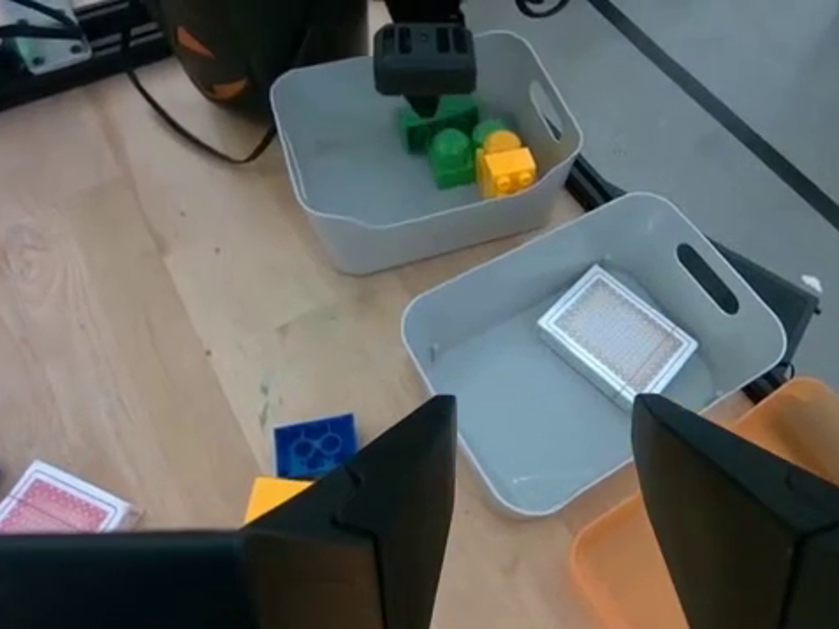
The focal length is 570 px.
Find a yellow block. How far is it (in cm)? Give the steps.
Location: (507, 166)
Edges: (481, 176), (535, 169)
Apparent size = √((535 - 481)² + (176 - 169)²) = 54 px
Real size ≈ 3.8 cm
Distance = focal length · real size / apparent size = 570 · 3.8 / 54 = 40.1 cm
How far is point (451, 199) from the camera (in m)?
0.454
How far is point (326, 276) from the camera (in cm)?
41.8
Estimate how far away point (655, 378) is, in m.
0.370
